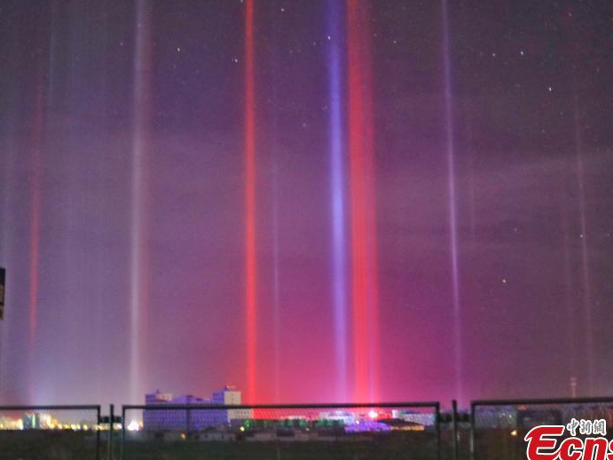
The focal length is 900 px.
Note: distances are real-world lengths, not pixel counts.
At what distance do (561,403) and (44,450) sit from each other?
10.2 m

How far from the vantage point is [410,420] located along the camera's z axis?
12.2m

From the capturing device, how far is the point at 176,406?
42.2 feet

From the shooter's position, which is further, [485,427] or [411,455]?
[411,455]

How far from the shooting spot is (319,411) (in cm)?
1224

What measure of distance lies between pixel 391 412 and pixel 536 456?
198 centimetres

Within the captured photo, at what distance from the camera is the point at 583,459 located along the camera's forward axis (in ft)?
35.1

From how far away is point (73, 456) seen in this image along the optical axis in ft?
49.6

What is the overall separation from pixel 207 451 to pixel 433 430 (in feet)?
14.8

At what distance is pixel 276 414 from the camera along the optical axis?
12251mm

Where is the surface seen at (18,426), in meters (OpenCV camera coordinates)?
(-5.42, 3.69, 17.01)

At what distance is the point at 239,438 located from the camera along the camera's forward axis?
572 inches

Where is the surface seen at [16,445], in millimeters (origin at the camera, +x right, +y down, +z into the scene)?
(-5747, 4262, 17935)

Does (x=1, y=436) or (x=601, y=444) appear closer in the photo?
(x=601, y=444)

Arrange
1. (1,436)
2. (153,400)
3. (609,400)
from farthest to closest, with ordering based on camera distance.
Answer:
(153,400), (1,436), (609,400)

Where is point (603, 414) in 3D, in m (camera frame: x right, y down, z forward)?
(3.45, 2.14, 10.52)

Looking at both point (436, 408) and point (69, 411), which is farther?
point (69, 411)

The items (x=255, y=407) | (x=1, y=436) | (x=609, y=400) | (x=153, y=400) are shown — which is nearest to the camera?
(x=609, y=400)

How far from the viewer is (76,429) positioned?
14327 mm

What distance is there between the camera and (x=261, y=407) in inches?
475

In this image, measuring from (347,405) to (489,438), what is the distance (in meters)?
1.83

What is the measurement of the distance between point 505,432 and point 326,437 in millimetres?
3144

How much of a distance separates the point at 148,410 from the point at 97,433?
82 centimetres
